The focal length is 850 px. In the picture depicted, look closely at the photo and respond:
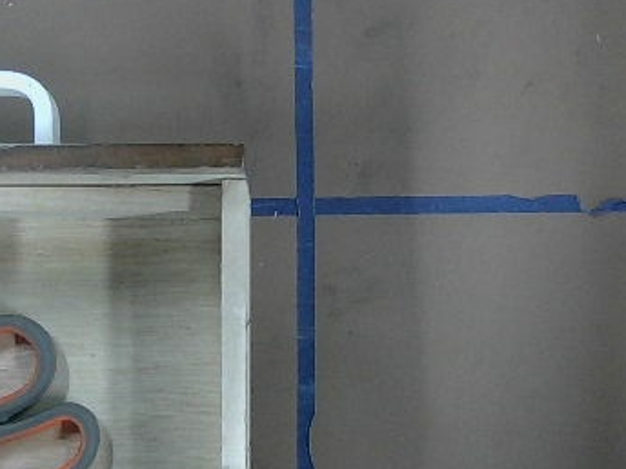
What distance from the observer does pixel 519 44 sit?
473 mm

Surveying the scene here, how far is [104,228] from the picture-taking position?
1.192 feet

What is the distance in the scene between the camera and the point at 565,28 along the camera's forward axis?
18.64 inches

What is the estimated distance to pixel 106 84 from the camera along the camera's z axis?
46.3 cm

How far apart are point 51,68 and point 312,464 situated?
0.869 ft

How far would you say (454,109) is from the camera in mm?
473

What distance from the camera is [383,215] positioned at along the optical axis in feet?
1.554

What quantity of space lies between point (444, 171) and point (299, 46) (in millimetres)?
106

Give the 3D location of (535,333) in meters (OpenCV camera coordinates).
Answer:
(0.126, 0.056, 0.481)

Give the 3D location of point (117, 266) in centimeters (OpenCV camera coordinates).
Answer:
(-8.4, 1.4, 36.2)

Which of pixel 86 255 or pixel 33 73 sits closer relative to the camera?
pixel 86 255

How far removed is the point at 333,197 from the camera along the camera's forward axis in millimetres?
472

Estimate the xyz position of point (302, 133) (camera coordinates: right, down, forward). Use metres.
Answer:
(-0.006, -0.056, 0.470)

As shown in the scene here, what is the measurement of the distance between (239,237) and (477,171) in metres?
0.200

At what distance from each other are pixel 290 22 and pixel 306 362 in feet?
0.621

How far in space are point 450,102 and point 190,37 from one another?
0.485ft

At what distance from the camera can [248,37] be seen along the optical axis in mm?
466

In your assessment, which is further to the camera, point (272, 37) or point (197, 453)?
point (272, 37)

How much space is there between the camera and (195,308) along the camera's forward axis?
1.188 ft

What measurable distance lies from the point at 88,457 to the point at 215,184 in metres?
0.127

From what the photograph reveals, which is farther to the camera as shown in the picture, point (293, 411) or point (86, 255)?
point (293, 411)
